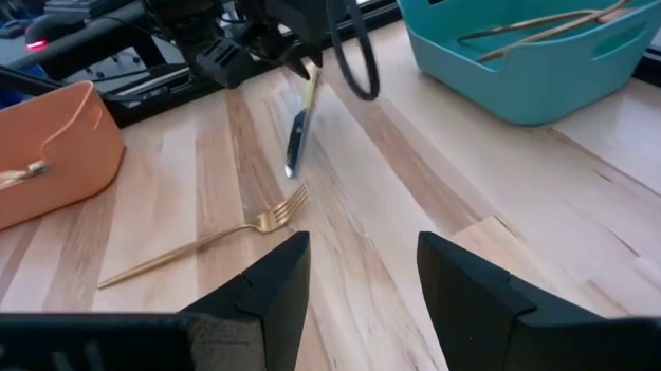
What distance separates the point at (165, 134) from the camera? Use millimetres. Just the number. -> 444
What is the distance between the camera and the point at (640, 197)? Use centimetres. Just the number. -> 21.4
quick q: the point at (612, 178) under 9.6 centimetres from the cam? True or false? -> false
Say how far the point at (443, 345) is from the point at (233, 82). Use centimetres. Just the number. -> 28.1
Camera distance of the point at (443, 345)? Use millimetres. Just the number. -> 86
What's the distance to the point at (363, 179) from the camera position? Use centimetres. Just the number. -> 29.2
